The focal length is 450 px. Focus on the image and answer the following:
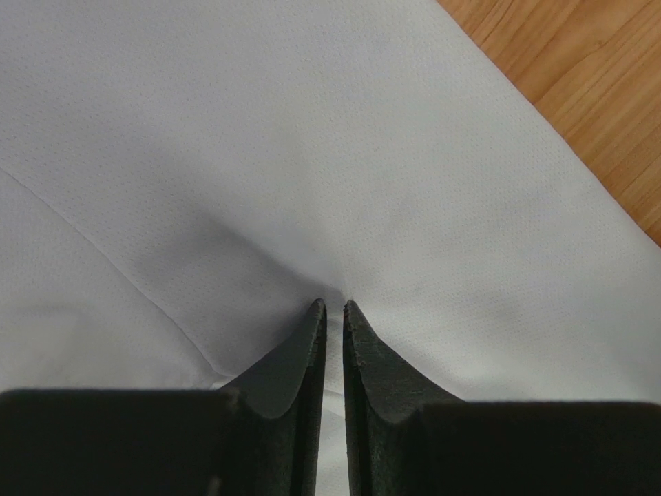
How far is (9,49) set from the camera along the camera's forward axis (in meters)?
0.103

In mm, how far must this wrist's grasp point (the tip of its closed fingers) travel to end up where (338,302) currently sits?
3

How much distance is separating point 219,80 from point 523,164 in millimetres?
99

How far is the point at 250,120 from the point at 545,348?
0.497 ft

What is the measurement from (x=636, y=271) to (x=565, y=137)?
0.242 ft

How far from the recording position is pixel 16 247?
4.60 inches

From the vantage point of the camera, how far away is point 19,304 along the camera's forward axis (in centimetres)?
12.5

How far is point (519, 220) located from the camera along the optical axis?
0.156m

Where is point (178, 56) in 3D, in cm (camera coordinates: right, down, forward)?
(-3.8, -4.8, 11.3)

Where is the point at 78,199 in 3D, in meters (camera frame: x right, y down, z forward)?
(-0.067, -0.013, 0.119)

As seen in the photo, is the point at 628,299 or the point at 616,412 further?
the point at 628,299

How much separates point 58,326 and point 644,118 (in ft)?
0.667

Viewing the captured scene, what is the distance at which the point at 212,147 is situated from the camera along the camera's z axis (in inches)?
4.81

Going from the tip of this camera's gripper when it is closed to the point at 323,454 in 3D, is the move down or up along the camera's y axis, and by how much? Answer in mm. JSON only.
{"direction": "down", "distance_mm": 60}

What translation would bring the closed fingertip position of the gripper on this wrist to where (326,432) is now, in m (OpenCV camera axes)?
(-0.003, 0.051, 0.022)

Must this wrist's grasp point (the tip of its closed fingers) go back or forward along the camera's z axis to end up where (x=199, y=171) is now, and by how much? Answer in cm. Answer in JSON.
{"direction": "back", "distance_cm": 2.6}

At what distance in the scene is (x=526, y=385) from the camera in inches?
7.61

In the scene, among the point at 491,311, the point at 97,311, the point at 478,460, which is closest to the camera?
the point at 478,460

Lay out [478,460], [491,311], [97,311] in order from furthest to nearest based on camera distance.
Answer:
[491,311] > [97,311] > [478,460]

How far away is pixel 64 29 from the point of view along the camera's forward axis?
0.104 metres

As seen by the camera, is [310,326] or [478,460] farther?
[310,326]

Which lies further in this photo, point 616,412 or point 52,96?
point 52,96

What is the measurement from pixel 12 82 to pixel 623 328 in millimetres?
236

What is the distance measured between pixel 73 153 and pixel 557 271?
0.166 m

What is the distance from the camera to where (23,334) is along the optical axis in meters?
0.129

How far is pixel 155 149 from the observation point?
0.389 ft

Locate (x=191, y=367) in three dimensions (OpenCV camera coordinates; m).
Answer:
(-0.046, 0.039, 0.147)
